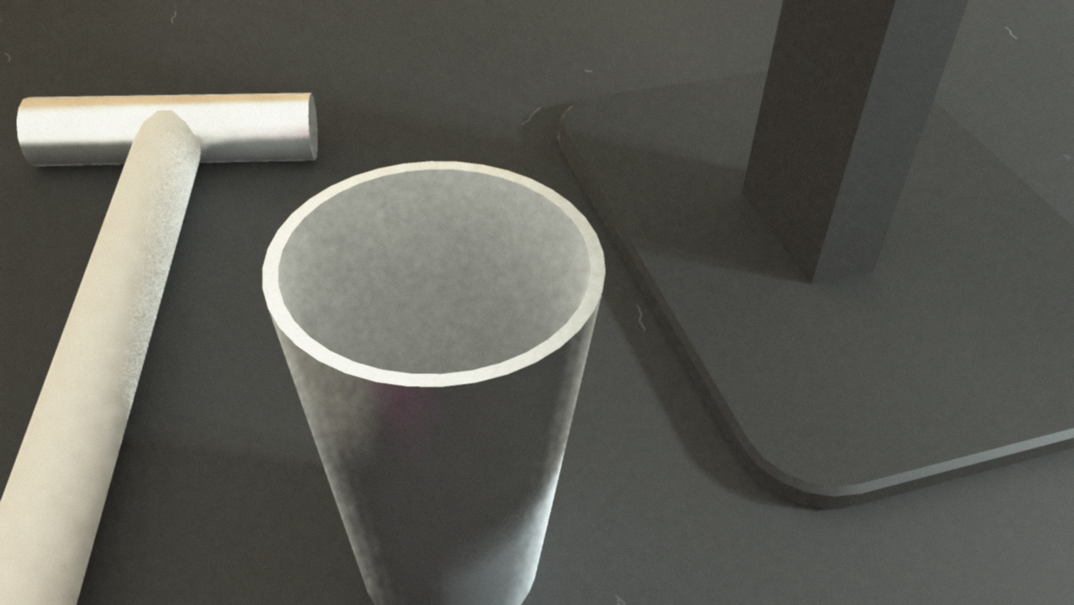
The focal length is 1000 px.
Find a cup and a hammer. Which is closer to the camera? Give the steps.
Cup: at (438, 305), depth ≈ 24.9 cm
Hammer: at (116, 302), depth ≈ 31.2 cm
Depths: 24.9 < 31.2
Closer: cup
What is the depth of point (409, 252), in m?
0.24
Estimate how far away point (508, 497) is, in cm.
21.5
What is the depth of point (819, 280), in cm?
35.1
